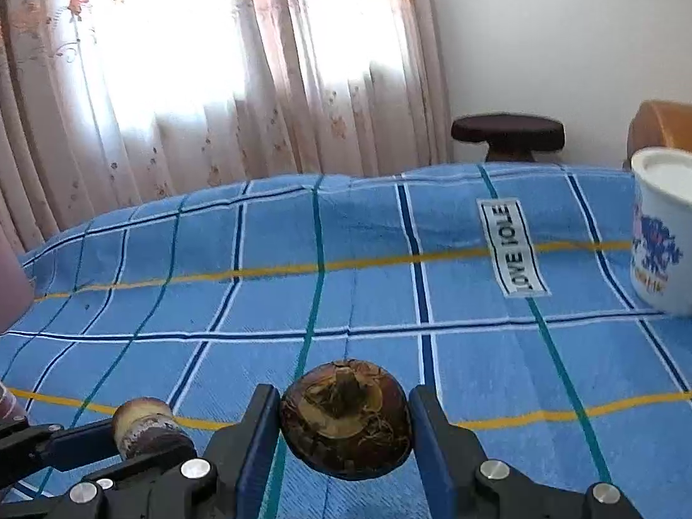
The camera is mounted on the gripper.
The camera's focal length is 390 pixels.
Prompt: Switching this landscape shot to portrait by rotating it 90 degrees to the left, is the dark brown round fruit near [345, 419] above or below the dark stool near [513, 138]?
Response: below

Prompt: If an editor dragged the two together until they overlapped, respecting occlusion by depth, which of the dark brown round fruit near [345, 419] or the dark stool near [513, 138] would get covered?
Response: the dark stool

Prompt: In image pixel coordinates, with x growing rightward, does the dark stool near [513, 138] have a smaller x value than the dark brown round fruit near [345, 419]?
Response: no

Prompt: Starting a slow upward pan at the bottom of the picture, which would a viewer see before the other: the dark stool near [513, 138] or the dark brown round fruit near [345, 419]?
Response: the dark brown round fruit

